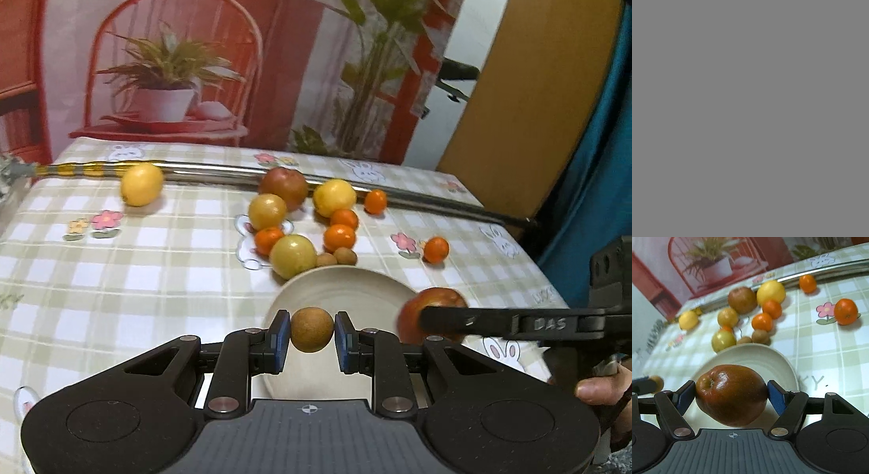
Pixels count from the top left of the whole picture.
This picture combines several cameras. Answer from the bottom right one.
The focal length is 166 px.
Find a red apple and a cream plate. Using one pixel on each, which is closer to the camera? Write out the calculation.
Red apple: pixel (731, 395), depth ~ 11.6 cm
Cream plate: pixel (774, 365), depth ~ 22.3 cm
Depths: 11.6 < 22.3
Answer: red apple
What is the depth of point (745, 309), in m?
0.364
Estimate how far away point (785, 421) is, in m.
0.064
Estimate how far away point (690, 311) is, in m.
0.483
